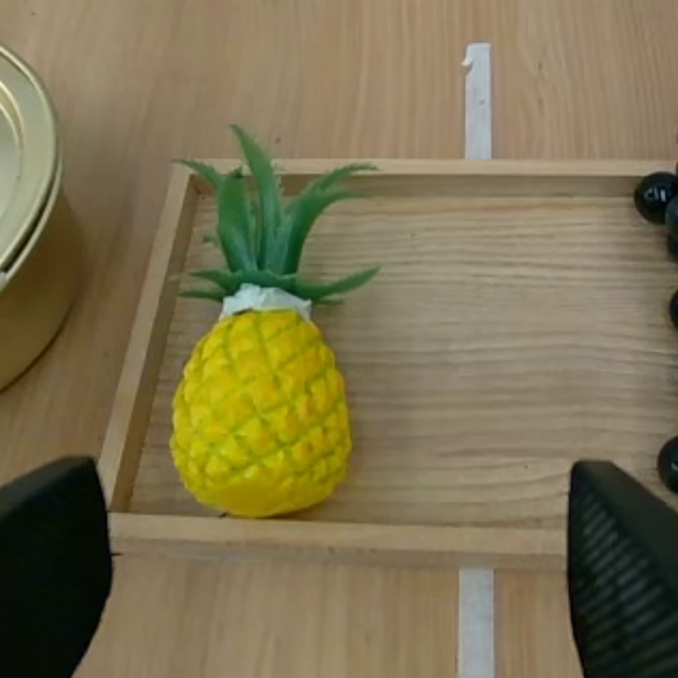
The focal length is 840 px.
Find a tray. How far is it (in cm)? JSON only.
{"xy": [507, 348], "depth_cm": 31.9}
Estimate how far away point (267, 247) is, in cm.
29.0
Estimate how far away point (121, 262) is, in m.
0.361
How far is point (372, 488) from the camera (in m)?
0.295
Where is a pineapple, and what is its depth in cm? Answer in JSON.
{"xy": [260, 410], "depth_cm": 25.1}
